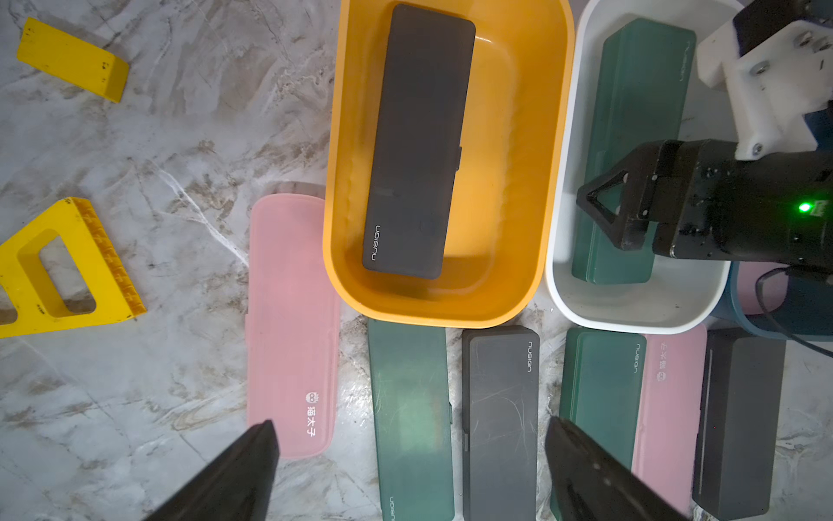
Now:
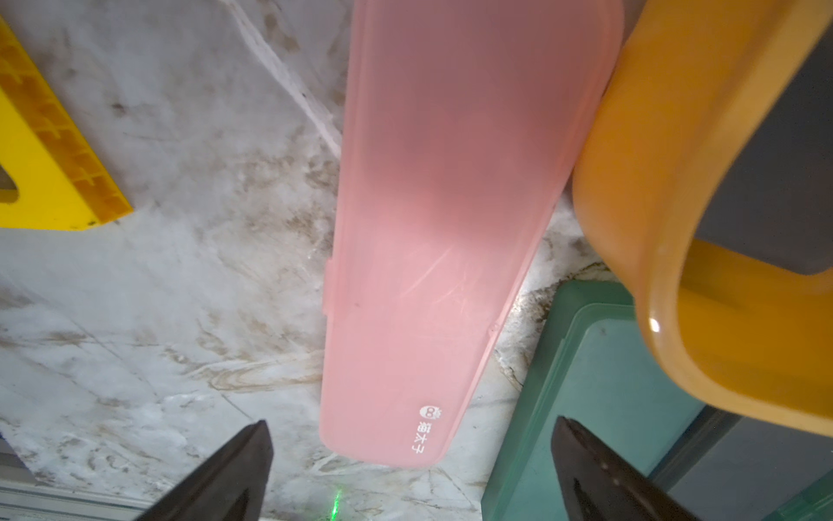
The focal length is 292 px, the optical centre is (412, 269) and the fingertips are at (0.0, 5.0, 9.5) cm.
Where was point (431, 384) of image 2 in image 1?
[309, 375]
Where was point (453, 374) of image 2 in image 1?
[320, 367]
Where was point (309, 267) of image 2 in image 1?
[239, 326]
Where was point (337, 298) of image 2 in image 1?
[252, 332]
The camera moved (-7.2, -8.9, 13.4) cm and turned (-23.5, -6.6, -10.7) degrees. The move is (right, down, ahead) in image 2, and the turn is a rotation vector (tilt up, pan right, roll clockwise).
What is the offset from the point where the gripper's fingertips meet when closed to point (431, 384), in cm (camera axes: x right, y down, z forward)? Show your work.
Match in image 1: (309, 375)
Lens distortion: small
With the camera's turn undone = (309, 375) rotated by (23.5, 6.6, 10.7) degrees = (344, 234)
Parallax in y = 234 − 384 = -150 px
Pixels from centre = 234 − 269 = -35 px
Depth = (focal length × move down − pixels from centre × move ahead) ÷ parallax = (292 × (-8.9) − (-35) × 13.4) ÷ (-150) = (-2598.8 − (-469)) ÷ (-150) = -2129.8 ÷ (-150) = 14.2 cm
Right of the camera ≈ 1.0 cm
Down from the camera ≈ 5.2 cm
Offset = (right, down, depth) − fingertips = (1.0, 5.2, 14.2) − (0.0, 5.0, 9.5) = (1.0, 0.2, 4.7) cm
Between the fingers? no
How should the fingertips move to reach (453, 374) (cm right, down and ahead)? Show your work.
Match in image 1: (320, 367)
Lens distortion: small
With the camera's turn undone = (320, 367) rotated by (23.5, 6.6, 10.7) degrees = (354, 229)
Parallax in y = 229 − 374 = -145 px
Pixels from centre = 229 − 269 = -40 px
Depth = (focal length × move down − pixels from centre × move ahead) ÷ parallax = (292 × (-8.9) − (-40) × 13.4) ÷ (-145) = (-2598.8 − (-536)) ÷ (-145) = -2062.8 ÷ (-145) = 14.2 cm
Right of the camera ≈ 2.0 cm
Down from the camera ≈ 4.7 cm
Offset = (right, down, depth) − fingertips = (2.0, 4.7, 14.2) − (0.0, 5.0, 9.5) = (2.0, -0.3, 4.7) cm
Between the fingers? no
